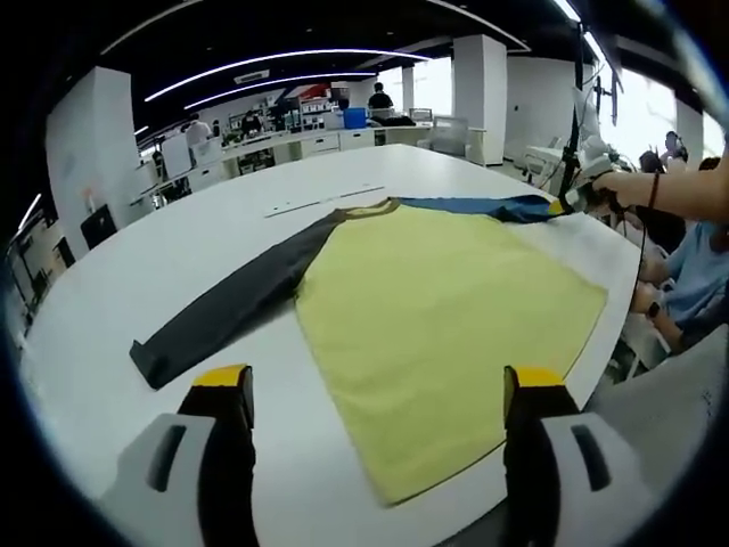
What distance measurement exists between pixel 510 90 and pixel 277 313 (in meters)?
5.41

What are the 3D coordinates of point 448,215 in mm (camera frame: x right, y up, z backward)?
(131, 96, -413)

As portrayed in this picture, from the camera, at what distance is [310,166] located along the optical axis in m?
0.83

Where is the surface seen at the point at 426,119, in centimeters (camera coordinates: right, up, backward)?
(96.0, 280.6, -380.8)

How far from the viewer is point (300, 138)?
6.781 ft

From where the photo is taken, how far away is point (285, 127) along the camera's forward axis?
4.35 meters

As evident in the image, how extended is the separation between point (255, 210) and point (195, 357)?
0.41m

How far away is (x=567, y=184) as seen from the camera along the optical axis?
2.197ft

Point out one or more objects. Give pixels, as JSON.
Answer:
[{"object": "white table", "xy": [137, 285]}]

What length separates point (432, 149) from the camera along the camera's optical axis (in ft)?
8.50

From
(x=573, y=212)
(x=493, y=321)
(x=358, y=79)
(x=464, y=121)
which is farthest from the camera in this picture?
(x=358, y=79)

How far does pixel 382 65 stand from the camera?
4810 mm

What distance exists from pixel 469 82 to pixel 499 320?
4691 mm

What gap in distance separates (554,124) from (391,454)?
493.9 centimetres

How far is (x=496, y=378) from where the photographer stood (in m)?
0.17

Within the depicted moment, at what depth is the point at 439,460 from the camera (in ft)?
0.41

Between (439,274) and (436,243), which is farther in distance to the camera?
(436,243)

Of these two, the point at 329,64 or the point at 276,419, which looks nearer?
the point at 276,419
